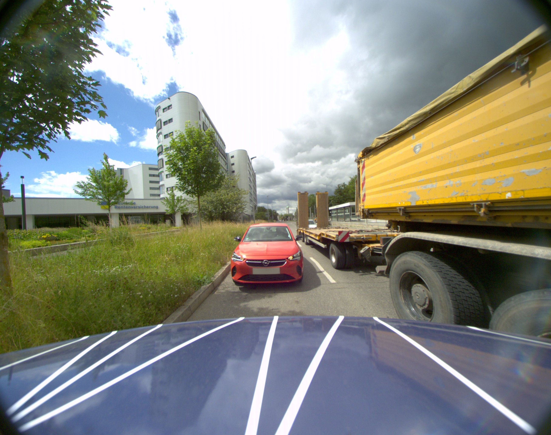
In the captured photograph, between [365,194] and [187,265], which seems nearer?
[365,194]

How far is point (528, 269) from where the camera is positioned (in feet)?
4.53

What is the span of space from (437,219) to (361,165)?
1783 mm

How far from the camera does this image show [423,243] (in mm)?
2839

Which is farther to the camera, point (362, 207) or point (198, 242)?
point (198, 242)

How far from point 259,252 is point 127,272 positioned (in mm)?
3247

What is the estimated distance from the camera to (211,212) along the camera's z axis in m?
19.5

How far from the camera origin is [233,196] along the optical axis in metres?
19.9

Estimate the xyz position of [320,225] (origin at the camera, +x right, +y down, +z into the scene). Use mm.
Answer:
(3321, 405, 14507)

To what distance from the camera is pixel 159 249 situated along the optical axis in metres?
5.96

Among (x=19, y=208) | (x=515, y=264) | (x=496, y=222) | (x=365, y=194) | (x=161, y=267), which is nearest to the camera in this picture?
(x=496, y=222)

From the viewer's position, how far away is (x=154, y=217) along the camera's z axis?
41.9 m

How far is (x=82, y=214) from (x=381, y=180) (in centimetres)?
4699

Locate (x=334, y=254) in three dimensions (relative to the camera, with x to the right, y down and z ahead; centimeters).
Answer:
(167, 102, 558)

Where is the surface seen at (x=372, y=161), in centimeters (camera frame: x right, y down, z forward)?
(153, -92, 307)

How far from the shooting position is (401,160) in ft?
7.74

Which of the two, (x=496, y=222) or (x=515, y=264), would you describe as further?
(x=515, y=264)

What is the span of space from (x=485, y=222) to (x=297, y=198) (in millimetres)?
13124

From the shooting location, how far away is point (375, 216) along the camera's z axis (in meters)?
3.03

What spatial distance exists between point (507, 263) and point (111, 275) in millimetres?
6664

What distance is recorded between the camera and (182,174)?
1034cm

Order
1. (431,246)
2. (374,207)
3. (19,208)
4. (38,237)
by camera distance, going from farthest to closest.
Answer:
(19,208), (38,237), (374,207), (431,246)

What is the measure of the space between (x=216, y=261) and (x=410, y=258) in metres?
5.10
